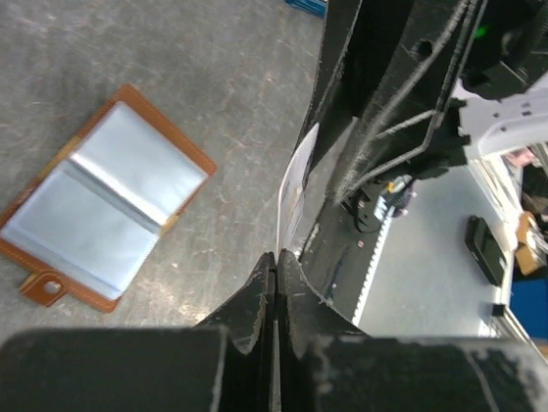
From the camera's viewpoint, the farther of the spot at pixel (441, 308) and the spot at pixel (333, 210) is the spot at pixel (441, 308).
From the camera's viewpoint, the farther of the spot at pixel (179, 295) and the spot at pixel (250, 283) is the spot at pixel (179, 295).
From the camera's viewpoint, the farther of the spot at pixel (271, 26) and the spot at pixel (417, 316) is the spot at pixel (417, 316).
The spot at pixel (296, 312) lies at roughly eighty-five millimetres from the camera.
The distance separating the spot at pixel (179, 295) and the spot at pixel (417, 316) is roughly four hundred six millimetres.
